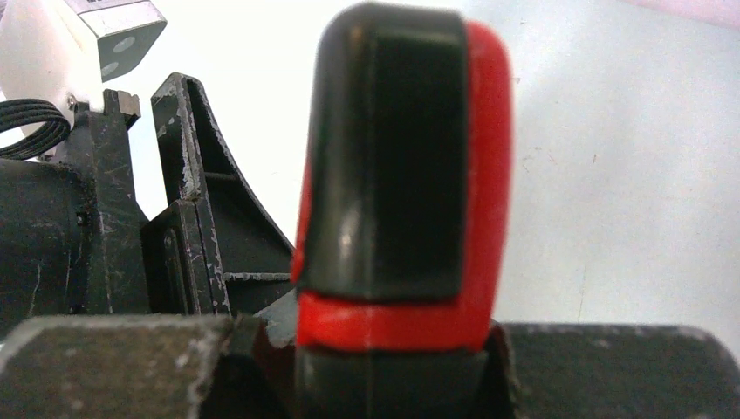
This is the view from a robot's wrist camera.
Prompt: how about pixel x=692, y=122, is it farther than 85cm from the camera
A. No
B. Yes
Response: A. No

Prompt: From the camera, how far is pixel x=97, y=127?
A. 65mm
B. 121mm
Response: B. 121mm

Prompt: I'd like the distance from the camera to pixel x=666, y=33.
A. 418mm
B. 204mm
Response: A. 418mm

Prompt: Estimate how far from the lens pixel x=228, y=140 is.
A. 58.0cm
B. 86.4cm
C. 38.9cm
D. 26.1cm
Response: C. 38.9cm

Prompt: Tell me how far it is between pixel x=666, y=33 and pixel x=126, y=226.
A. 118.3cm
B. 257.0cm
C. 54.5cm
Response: C. 54.5cm

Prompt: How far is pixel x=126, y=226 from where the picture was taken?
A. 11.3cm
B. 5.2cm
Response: A. 11.3cm

